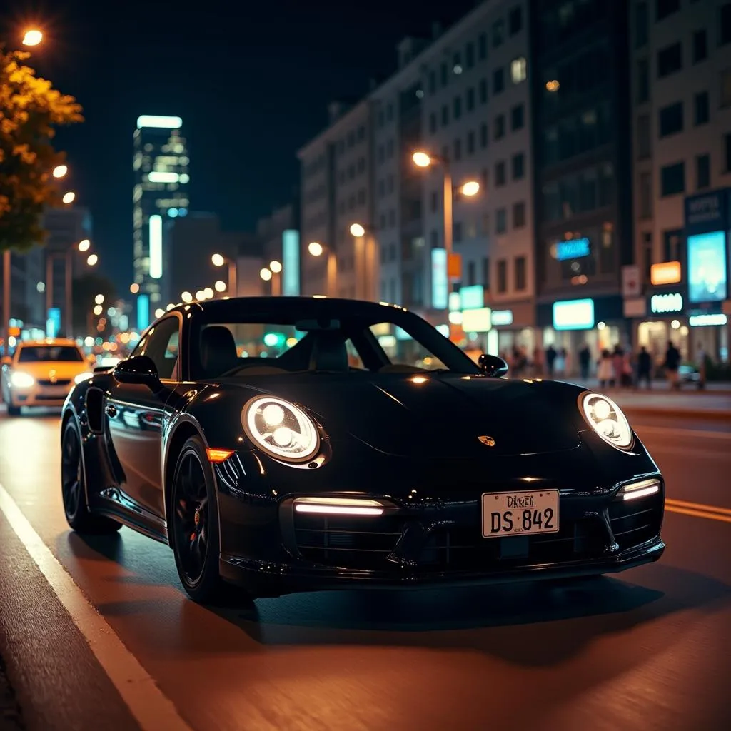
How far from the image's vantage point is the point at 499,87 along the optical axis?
69562 millimetres

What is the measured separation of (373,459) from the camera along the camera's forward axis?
5.32m

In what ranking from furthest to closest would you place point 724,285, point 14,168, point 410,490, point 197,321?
point 724,285 → point 14,168 → point 197,321 → point 410,490

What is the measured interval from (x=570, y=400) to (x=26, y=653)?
264 cm

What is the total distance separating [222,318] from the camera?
708 cm

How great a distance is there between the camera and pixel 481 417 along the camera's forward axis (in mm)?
5668

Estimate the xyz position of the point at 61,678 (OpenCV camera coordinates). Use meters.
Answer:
(-1.09, 1.12, 4.66)

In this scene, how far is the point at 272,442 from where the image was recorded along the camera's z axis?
216 inches

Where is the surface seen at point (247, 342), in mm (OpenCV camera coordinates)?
(-669, -131, 7375)

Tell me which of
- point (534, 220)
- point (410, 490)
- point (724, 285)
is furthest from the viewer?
point (534, 220)

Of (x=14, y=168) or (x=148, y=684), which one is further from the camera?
(x=14, y=168)

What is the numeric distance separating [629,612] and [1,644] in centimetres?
263

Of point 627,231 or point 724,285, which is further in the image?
point 627,231

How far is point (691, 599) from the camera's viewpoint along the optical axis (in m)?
5.88

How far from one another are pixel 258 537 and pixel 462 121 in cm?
7156

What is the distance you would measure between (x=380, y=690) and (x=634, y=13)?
55.6 metres

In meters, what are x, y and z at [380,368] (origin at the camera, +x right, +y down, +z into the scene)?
(0.09, 0.02, 7.34)

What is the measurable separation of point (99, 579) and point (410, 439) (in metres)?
2.21

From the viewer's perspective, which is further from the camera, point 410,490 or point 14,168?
point 14,168

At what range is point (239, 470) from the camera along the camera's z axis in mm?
5434

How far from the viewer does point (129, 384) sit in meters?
7.56

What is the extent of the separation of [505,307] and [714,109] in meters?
20.6

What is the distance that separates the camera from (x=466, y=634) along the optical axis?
17.1 feet
